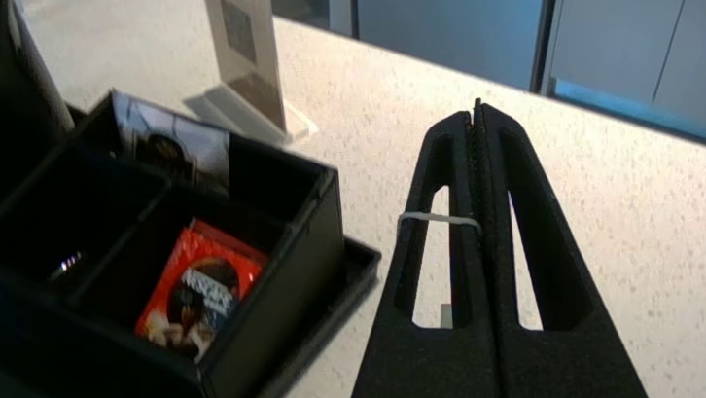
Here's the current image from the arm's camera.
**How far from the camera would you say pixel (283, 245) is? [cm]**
30.9 centimeters

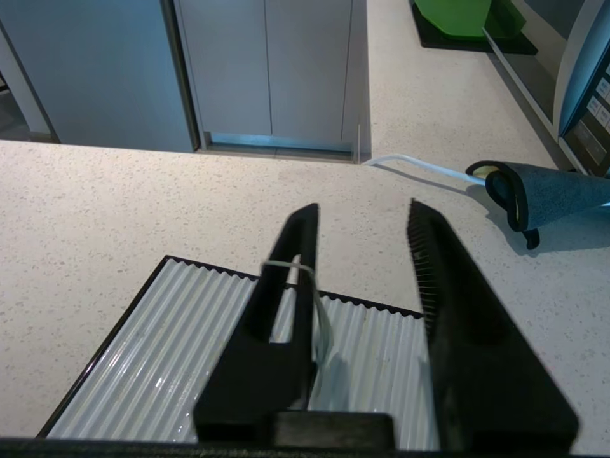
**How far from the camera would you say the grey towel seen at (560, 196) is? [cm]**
35.6 centimeters

